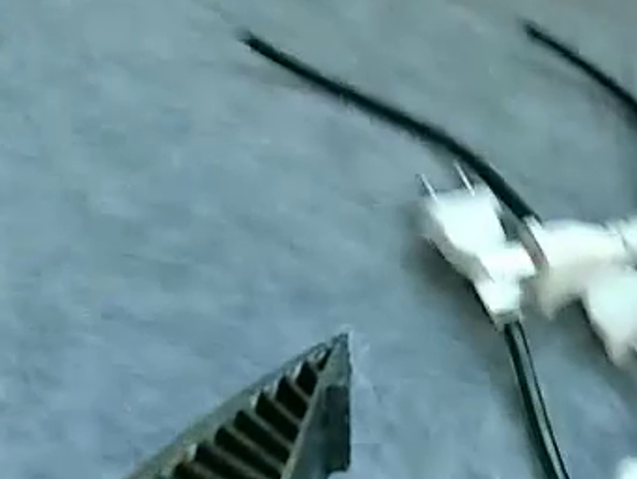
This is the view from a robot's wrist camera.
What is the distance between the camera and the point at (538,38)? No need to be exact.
Approximately 296 mm.
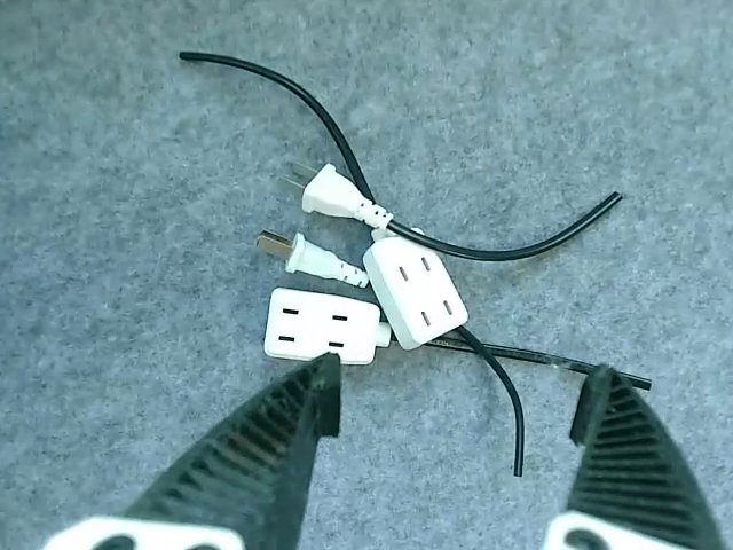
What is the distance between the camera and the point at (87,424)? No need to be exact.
Approximately 235 mm.
